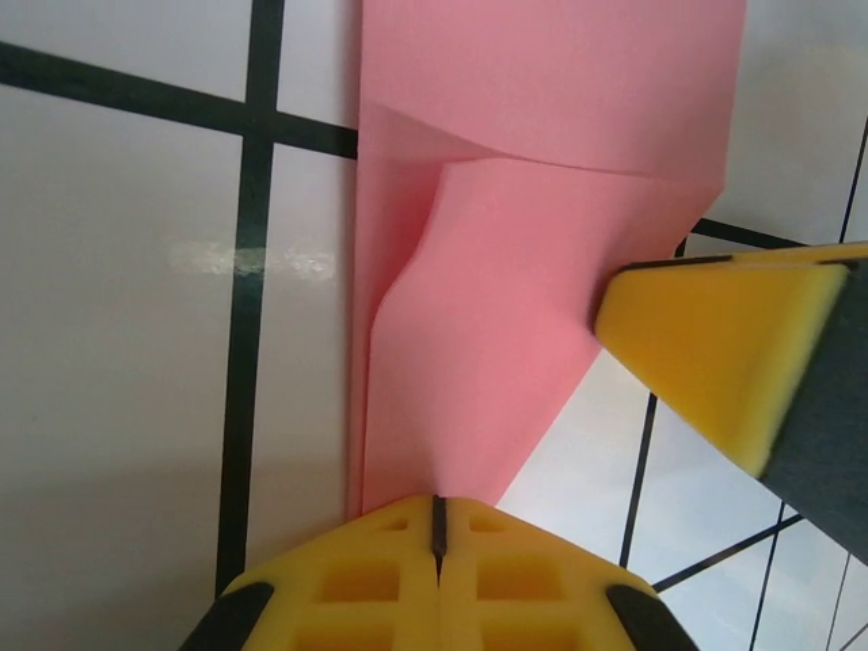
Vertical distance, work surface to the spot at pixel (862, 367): 46 millimetres.
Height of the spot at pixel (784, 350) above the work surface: 38 millimetres.
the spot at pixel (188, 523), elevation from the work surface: 0 millimetres.
